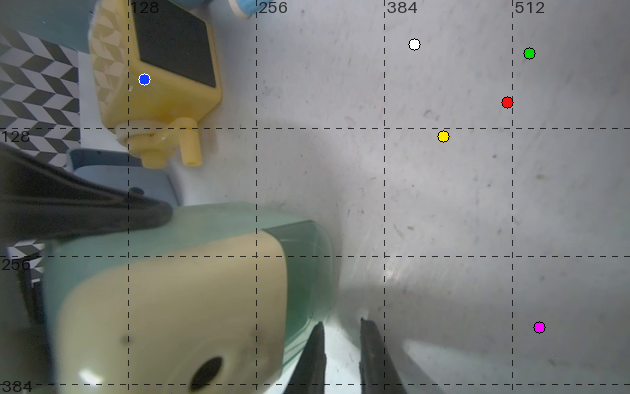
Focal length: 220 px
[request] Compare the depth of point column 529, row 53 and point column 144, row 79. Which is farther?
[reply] point column 144, row 79
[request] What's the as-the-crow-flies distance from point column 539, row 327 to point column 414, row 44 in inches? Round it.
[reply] 4
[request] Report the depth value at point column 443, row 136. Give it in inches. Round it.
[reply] 3
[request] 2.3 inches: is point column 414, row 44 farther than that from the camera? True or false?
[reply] true
